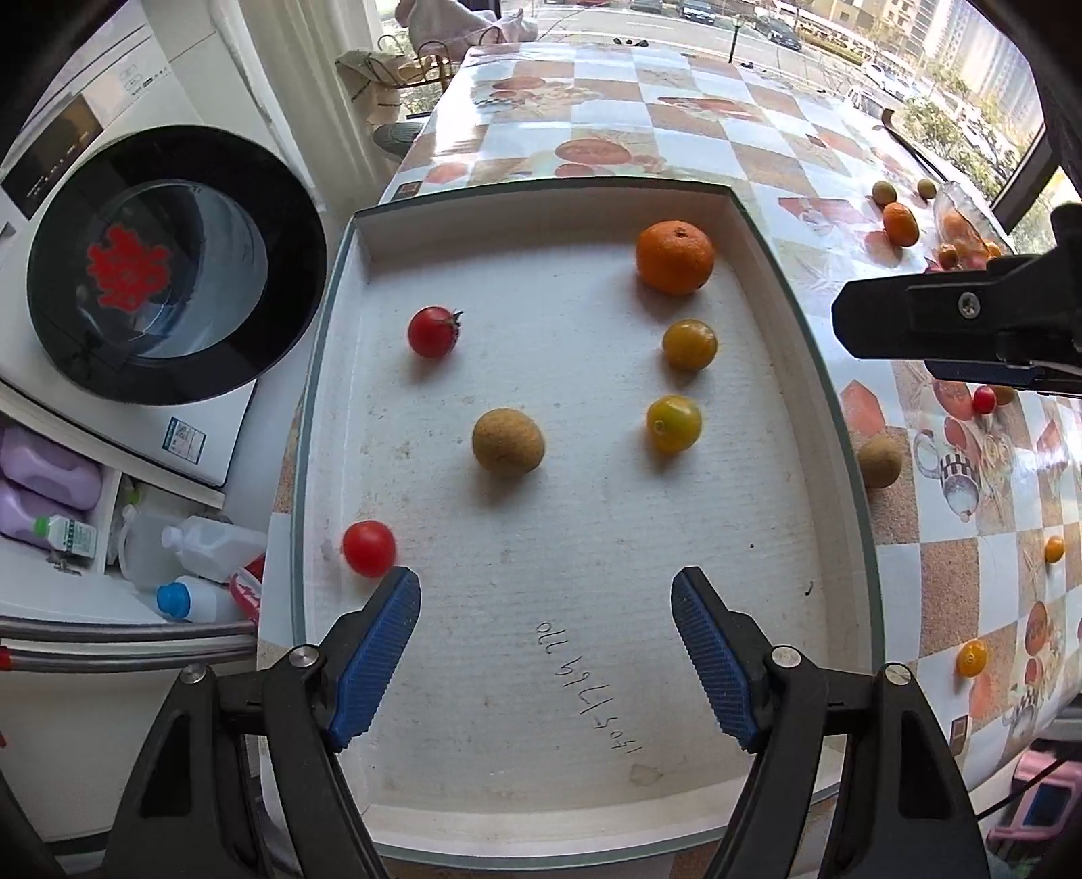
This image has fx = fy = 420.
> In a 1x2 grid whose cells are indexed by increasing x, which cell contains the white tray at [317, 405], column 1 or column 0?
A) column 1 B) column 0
B
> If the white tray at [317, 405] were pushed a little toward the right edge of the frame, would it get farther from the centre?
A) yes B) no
B
